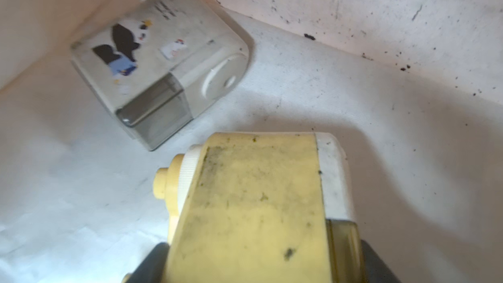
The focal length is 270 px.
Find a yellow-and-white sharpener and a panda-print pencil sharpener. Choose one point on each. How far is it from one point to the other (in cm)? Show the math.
Yellow-and-white sharpener: pixel (264, 204), depth ≈ 8.5 cm
Panda-print pencil sharpener: pixel (160, 62), depth ≈ 14.2 cm
Offset in the image plane ≈ 7.4 cm
Depth offset = 14.2 - 8.5 = 5.7 cm
Total distance = √(offset in the image plane² + depth offset²) = √(7.4² + 5.7²) = 9.3 cm
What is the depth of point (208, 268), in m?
0.072
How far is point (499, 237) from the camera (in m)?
0.151
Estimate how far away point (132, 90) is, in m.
0.134
